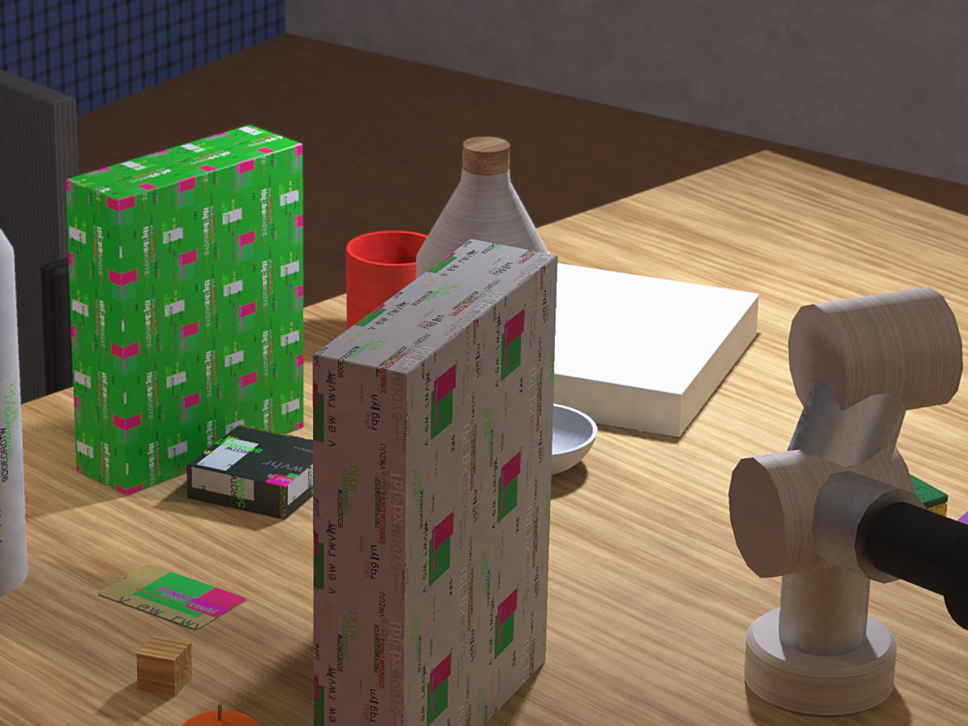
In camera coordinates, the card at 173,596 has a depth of 208 centimeters.
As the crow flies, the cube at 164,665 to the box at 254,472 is 27 centimeters.
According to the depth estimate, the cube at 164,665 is 195 centimeters from the camera.
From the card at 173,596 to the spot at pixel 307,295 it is 291 centimeters.
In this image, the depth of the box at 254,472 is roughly 220 centimeters.
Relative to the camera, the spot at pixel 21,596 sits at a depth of 208 centimeters.
